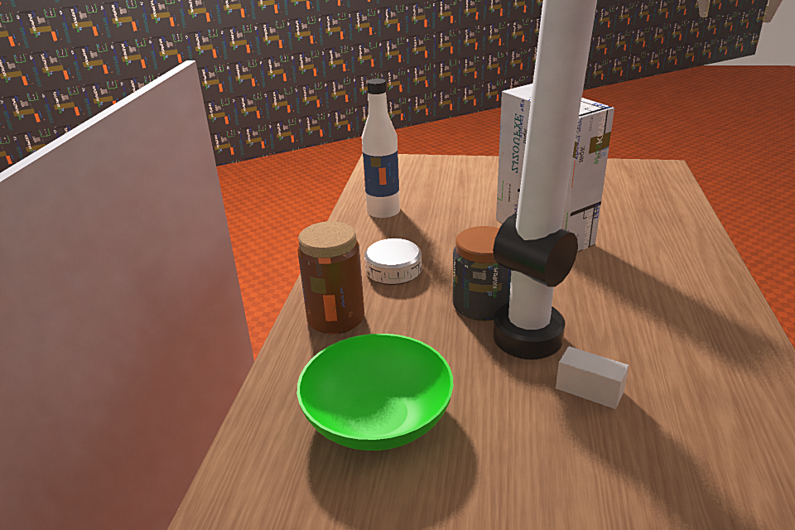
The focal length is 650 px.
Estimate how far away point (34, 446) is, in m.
0.928
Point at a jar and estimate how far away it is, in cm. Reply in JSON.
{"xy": [479, 275], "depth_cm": 82.5}
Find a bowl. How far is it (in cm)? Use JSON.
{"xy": [375, 391], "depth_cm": 75.2}
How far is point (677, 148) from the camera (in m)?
3.523
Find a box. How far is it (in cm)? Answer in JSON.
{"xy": [591, 377], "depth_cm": 71.5}
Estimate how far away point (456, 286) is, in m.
0.861
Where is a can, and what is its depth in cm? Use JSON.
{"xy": [393, 261], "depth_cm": 94.1}
